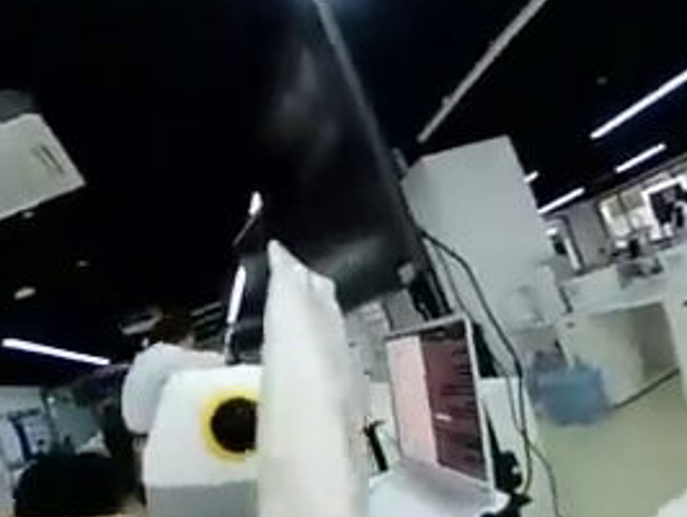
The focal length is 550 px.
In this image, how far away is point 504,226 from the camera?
490.3 centimetres

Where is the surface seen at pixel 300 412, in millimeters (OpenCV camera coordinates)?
(-8, 30, 103)

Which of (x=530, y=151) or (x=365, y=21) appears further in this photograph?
(x=530, y=151)

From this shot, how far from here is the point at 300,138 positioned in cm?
75.4

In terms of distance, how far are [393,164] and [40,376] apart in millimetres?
6549

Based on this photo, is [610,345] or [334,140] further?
[610,345]

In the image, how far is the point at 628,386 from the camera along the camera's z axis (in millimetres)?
3443

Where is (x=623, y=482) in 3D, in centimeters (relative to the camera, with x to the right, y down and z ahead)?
(140.0, 105.2, 224.4)

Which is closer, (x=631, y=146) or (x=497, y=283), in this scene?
(x=497, y=283)

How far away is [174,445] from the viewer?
7.38 inches

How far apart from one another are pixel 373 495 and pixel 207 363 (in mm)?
699

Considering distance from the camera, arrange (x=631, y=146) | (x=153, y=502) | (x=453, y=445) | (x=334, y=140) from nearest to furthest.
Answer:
(x=153, y=502) → (x=334, y=140) → (x=453, y=445) → (x=631, y=146)

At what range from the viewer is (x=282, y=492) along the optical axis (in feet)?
0.319

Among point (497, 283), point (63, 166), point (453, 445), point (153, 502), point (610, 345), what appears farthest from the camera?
point (497, 283)

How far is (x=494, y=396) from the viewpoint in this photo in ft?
6.952

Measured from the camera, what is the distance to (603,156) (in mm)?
5558

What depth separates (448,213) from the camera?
4.920m

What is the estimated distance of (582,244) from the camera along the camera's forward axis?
5627 mm

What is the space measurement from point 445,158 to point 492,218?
0.721m

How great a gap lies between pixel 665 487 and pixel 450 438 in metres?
1.980

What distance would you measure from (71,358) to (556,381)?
534.6 centimetres

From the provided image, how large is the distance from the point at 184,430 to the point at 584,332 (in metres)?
3.827

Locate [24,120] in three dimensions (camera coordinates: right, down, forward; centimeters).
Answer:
(-145.1, -68.6, 213.9)
